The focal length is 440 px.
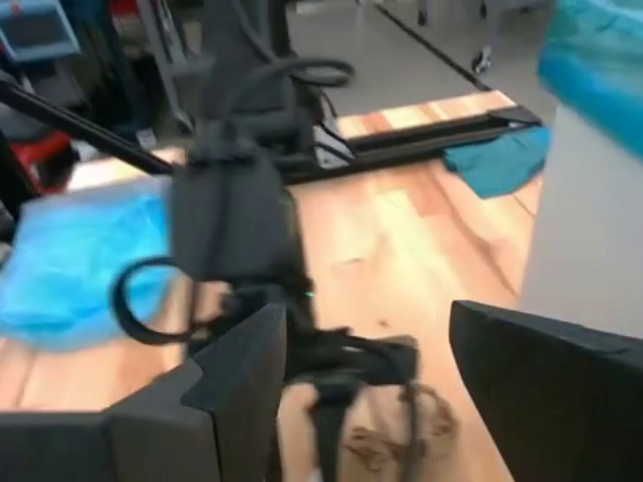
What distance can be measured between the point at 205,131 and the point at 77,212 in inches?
15.75

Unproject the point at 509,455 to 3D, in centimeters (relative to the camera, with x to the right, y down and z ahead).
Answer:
(3.4, 3.9, 7.7)

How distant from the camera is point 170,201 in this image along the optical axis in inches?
8.30

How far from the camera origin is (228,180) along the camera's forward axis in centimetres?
20.9

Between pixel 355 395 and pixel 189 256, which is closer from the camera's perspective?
pixel 189 256

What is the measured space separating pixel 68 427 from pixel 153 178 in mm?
558

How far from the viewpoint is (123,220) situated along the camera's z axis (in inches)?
20.73

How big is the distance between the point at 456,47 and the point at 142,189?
303.7 cm

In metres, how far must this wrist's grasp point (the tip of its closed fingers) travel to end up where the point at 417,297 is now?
0.35

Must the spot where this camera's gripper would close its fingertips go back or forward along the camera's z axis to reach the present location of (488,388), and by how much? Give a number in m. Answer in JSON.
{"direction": "back", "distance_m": 0.025}

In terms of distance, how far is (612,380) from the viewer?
2.20 inches

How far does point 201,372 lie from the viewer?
0.234ft

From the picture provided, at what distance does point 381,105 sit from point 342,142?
1996 millimetres

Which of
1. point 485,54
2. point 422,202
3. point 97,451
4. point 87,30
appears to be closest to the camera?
point 97,451

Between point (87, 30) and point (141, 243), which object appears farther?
point (87, 30)

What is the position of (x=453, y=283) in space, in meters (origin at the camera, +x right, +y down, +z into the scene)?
(0.139, 0.044, 0.454)

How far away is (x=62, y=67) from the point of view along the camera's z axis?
212.8 centimetres

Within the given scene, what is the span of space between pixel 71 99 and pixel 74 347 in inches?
88.23

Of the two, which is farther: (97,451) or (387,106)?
(387,106)

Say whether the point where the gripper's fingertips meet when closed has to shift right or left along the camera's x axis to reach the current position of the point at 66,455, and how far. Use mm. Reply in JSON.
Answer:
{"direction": "left", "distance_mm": 34}

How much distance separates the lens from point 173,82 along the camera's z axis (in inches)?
89.36

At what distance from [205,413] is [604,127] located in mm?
179

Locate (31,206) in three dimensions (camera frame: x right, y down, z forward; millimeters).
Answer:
(-359, -42, 537)

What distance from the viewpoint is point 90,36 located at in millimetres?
2156

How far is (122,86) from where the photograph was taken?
2320 mm

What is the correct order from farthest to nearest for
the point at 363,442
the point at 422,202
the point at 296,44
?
1. the point at 296,44
2. the point at 422,202
3. the point at 363,442

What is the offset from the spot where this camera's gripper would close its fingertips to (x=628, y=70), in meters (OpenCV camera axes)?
(0.104, -0.083, 0.052)
